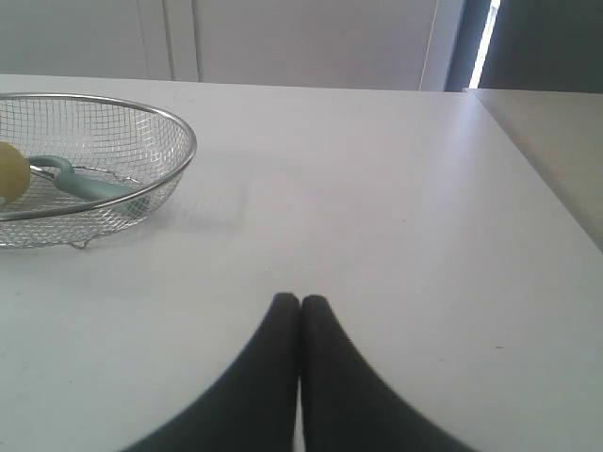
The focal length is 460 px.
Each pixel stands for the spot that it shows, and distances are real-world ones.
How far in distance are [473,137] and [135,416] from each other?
478 mm

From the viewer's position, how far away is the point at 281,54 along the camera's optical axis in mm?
879

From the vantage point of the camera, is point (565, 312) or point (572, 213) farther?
point (572, 213)

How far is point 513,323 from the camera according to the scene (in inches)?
12.86

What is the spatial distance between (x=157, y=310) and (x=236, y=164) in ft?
0.70

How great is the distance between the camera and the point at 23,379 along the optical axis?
286 mm

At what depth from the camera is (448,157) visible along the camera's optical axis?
527mm

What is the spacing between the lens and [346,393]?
0.236ft

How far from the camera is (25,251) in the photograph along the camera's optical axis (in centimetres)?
38.3

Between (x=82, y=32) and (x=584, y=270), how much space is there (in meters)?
0.86

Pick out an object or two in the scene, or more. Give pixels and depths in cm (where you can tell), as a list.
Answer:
- peeler (89, 188): 40.9 cm
- lemon (7, 172)
- basket (179, 133): 42.0 cm

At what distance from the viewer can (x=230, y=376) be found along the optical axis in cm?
8.0

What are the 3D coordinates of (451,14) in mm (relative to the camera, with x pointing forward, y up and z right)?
(843, 343, 273)

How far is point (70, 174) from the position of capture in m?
0.43

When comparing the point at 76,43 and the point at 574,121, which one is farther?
the point at 76,43

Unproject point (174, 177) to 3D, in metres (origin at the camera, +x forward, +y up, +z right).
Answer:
(0.366, 0.022, -0.098)

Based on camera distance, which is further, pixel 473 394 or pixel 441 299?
pixel 441 299

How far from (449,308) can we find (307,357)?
0.27 m
